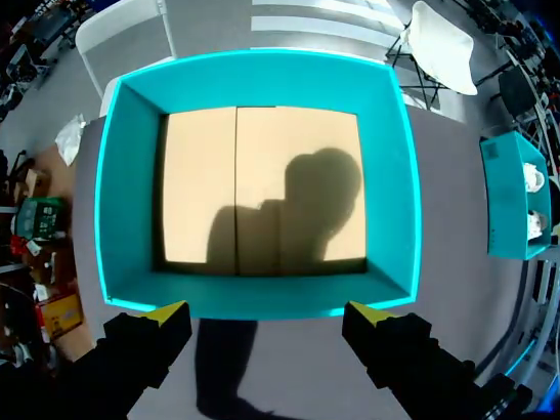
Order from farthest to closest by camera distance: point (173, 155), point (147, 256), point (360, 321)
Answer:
point (173, 155) > point (147, 256) > point (360, 321)

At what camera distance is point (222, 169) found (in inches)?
13.01

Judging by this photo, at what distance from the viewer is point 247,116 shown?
13.28 inches

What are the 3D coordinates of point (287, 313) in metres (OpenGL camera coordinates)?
(0.008, -0.101, -0.195)

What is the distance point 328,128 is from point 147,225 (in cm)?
33.9

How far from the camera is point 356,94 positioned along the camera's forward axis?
0.947ft

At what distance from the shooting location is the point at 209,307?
202mm

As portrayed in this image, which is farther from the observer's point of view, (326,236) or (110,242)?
(326,236)

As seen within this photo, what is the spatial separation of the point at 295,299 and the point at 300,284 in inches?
2.21

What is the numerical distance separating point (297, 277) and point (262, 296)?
0.314ft

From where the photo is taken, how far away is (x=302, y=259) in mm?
332

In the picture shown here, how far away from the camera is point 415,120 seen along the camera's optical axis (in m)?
0.37

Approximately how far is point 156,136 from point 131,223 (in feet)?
0.53

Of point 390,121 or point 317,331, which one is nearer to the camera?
point 390,121

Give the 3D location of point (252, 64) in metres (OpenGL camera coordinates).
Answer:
(-0.032, 0.184, -0.226)

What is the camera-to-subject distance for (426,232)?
1.164 ft

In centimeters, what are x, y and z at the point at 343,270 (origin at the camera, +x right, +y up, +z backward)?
(10.5, -9.8, -33.4)

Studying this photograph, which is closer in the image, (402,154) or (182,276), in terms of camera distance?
(402,154)

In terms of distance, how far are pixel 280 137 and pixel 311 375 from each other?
43.9 centimetres

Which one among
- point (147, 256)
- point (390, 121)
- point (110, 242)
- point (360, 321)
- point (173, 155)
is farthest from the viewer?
point (173, 155)

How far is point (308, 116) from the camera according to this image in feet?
1.13

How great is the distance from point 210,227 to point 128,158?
0.17 meters

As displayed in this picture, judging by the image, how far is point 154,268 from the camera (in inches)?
12.27
